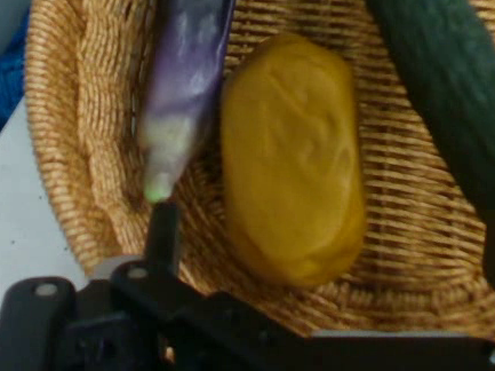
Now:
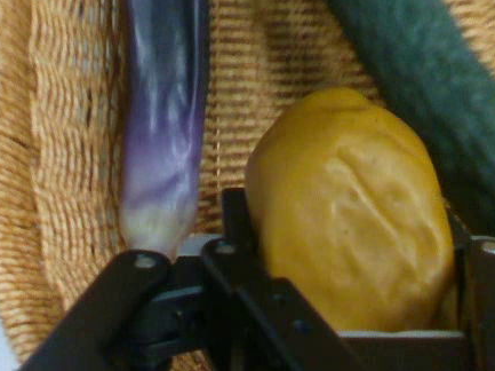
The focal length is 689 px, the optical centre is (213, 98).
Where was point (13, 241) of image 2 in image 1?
[56, 90]
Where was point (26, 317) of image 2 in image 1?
[61, 156]
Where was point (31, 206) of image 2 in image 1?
[73, 68]
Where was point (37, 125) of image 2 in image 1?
out of view
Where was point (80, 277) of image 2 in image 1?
[103, 147]
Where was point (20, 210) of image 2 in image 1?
[65, 66]
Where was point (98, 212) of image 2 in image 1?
[125, 97]
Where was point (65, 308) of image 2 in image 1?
[92, 163]
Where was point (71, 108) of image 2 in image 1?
out of view
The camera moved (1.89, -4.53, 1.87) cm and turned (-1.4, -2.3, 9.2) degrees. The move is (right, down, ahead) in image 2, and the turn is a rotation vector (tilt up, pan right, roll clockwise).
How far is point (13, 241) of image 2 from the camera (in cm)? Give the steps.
In image 1: (56, 90)
Lens distortion: small
With the camera's turn undone = (56, 90) rotated by (1.4, 2.3, -9.2) degrees = (84, 96)
Parallax in y = 96 - 241 = -145 px
Pixels from centre = 96 - 98 = -2 px
Depth = (focal length * move down - pixels from centre * move ahead) / parallax = (689 * (-4.53) - (-2) * 1.87) / (-145) = (-3121.17 - (-3.74)) / (-145) = -3117.43 / (-145) = 21.5 cm
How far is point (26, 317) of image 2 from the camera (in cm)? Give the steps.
In image 1: (61, 156)
Lens distortion: small
With the camera's turn undone = (61, 156) rotated by (1.4, 2.3, -9.2) degrees = (100, 160)
Parallax in y = 160 - 317 = -157 px
Pixels from centre = 160 - 98 = 62 px
Depth = (focal length * move down - pixels from centre * move ahead) / parallax = (689 * (-4.53) - 62 * 1.87) / (-157) = (-3121.17 - 115.94) / (-157) = -3237.11 / (-157) = 20.6 cm
